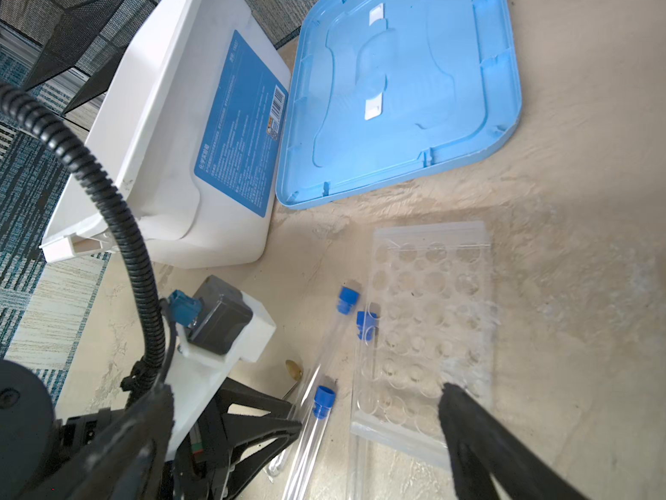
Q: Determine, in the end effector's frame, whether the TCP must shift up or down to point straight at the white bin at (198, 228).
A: down
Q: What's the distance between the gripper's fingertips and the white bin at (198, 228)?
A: approximately 217 mm
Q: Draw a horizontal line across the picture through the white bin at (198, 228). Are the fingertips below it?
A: yes
